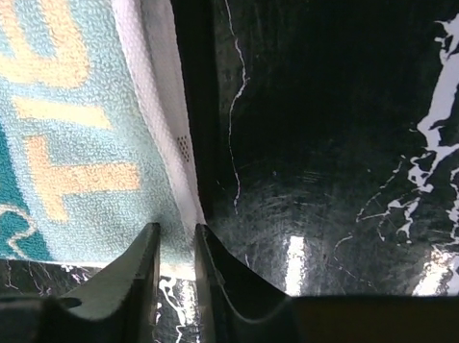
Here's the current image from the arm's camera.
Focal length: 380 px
Moving straight along its axis, the tool tip reaches the level of the towel @ (30, 132) after 19 mm.
The towel @ (30, 132) is positioned to the gripper's left.
